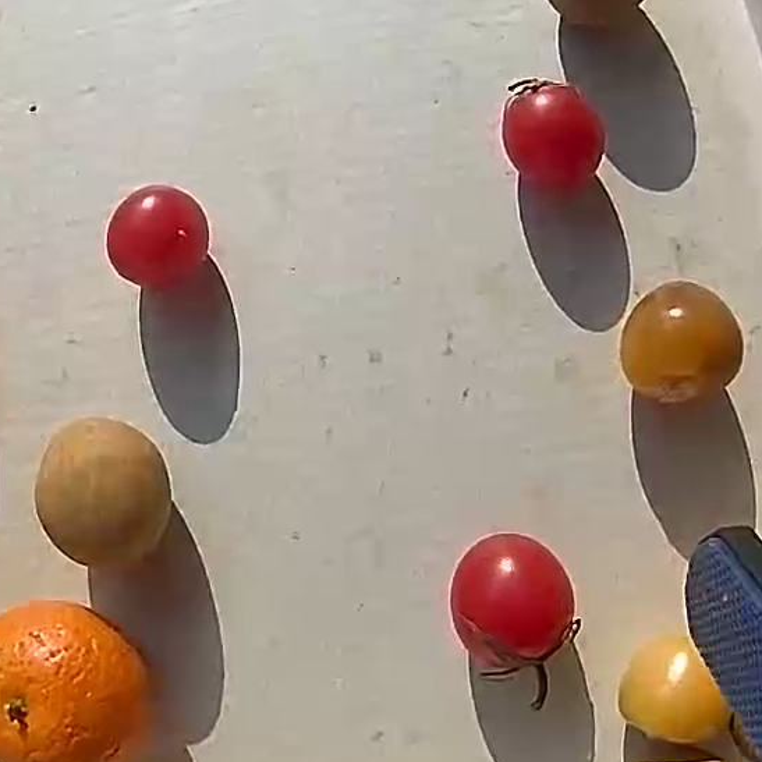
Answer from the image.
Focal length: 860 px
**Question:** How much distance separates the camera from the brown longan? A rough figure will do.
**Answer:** 14 cm.

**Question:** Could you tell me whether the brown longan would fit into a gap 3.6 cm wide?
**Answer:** Yes.

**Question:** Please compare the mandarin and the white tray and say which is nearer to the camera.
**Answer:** The mandarin.

